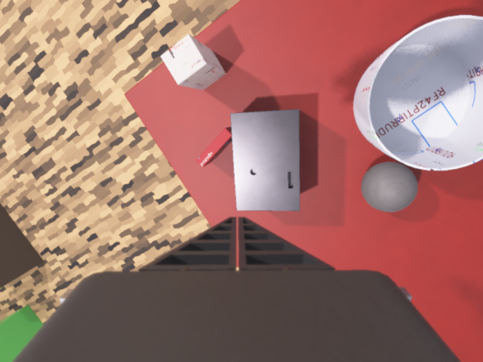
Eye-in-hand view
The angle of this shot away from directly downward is 18 deg.
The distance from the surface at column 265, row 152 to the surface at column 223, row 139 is 2.8 inches.
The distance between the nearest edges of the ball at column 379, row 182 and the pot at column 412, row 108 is 0.3 inches.
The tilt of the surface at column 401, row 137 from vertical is 90 deg.
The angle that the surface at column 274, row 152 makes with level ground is 0 deg.
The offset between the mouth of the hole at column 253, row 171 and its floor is 0.3 inches.
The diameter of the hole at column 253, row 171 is 0.4 inches.
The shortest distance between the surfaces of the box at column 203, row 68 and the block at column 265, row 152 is 2.3 inches.
